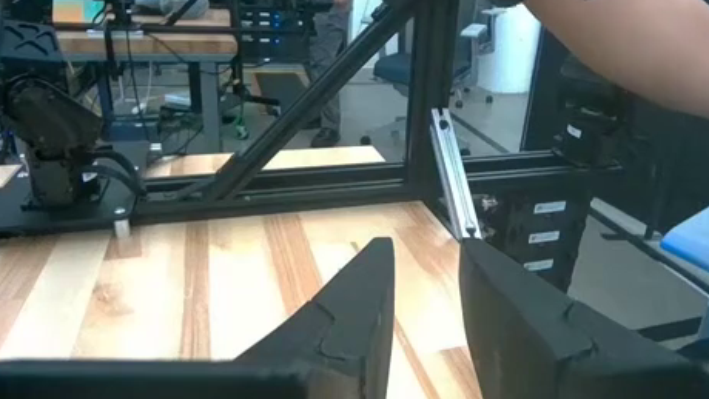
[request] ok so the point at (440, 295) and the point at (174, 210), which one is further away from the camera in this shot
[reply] The point at (174, 210)
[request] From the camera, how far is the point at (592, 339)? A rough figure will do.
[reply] Approx. 0.06 metres
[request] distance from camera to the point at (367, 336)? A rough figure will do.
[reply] Approx. 0.06 metres
